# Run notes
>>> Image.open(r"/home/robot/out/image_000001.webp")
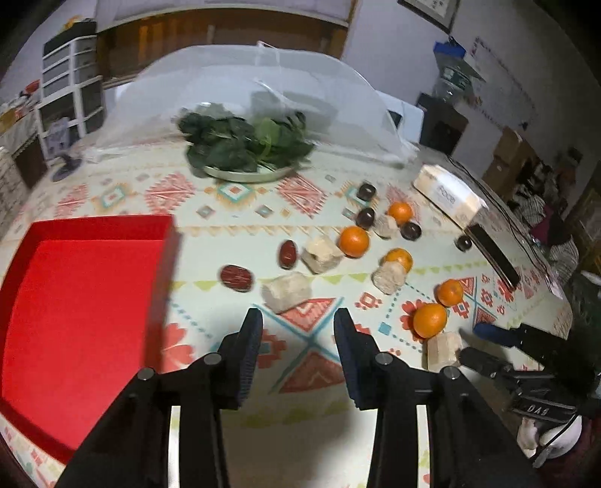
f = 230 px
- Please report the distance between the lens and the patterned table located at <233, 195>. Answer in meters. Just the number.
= 0.285
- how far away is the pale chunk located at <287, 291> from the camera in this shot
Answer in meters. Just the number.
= 0.178
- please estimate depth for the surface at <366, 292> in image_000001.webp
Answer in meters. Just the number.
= 0.229
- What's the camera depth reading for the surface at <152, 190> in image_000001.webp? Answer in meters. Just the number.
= 0.264
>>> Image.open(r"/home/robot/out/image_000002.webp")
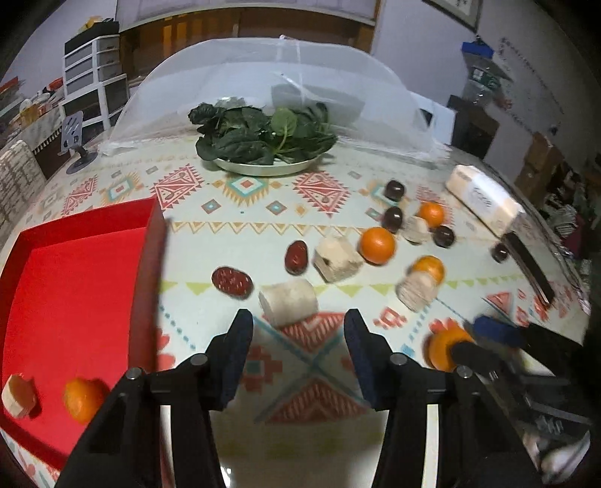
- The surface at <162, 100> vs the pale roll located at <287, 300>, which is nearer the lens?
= pale roll located at <287, 300>
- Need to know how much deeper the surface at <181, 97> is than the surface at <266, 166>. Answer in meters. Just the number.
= 0.080
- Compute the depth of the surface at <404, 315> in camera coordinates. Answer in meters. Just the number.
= 0.179
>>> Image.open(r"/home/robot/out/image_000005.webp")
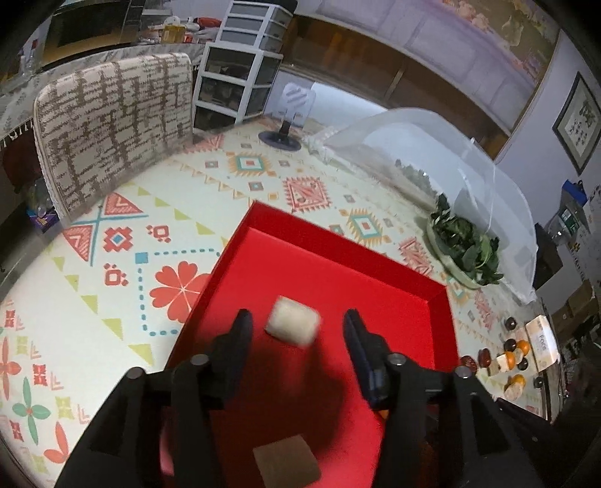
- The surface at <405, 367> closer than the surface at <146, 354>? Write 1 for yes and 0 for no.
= 1
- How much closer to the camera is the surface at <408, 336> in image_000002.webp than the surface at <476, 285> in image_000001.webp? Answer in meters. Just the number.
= 0.110
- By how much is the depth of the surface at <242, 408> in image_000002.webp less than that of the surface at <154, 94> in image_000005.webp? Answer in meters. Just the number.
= 0.212
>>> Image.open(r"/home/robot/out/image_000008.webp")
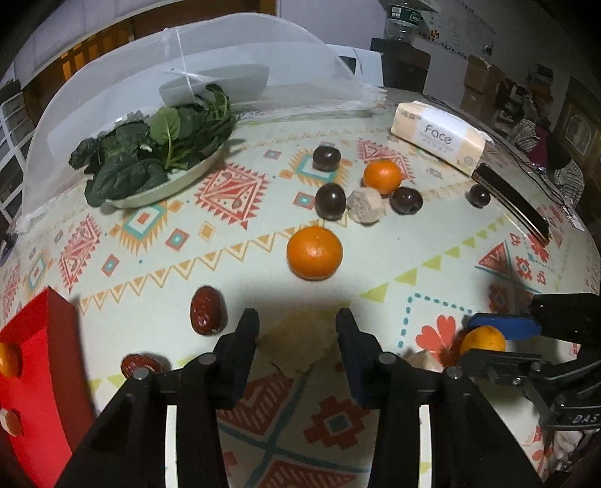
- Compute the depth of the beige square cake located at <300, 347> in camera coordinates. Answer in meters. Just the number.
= 0.124
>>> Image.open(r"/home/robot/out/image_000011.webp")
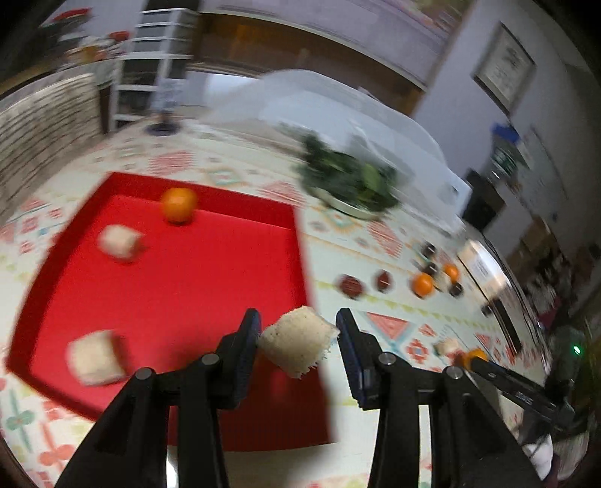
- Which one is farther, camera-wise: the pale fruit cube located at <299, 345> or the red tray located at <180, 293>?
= red tray
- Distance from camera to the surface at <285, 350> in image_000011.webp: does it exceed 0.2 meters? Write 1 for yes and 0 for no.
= 0
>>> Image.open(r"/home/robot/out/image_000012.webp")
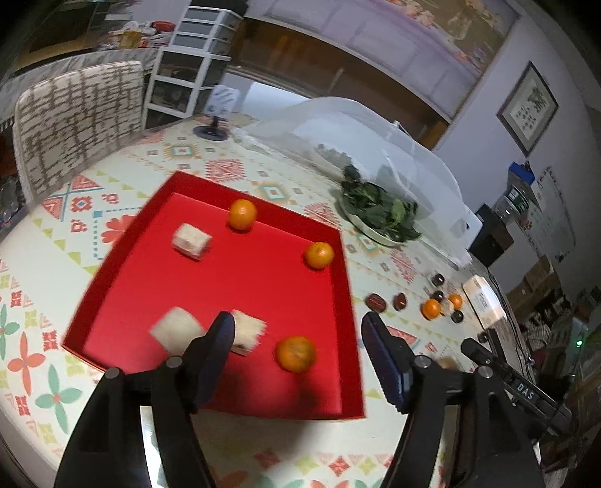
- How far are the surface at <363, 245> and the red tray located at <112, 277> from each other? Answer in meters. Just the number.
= 0.369
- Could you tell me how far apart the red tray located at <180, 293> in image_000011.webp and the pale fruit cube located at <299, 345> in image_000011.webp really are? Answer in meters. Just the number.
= 0.126
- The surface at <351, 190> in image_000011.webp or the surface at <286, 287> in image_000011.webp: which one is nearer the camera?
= surface at <286, 287> in image_000011.webp
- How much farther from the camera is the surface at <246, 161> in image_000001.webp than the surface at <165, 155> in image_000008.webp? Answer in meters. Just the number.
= 0.095
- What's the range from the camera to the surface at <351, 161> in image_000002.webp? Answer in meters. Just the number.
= 0.352
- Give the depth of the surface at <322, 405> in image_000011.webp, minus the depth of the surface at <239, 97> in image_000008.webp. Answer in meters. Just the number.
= -0.133
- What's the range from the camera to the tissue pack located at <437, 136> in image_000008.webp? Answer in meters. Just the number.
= 0.247
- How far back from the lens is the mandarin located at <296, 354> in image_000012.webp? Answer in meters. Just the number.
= 0.174
